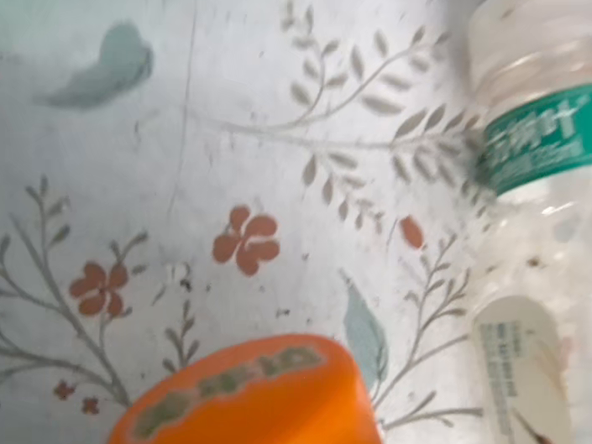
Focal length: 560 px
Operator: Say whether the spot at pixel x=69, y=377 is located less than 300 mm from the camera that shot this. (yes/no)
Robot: Yes.
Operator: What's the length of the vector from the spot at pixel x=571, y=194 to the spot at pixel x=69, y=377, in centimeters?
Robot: 12.4 cm.
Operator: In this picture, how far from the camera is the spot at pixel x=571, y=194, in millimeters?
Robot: 132 mm.
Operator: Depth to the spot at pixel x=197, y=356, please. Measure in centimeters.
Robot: 14.2 cm.
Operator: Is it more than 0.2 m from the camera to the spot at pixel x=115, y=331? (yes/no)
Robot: No.
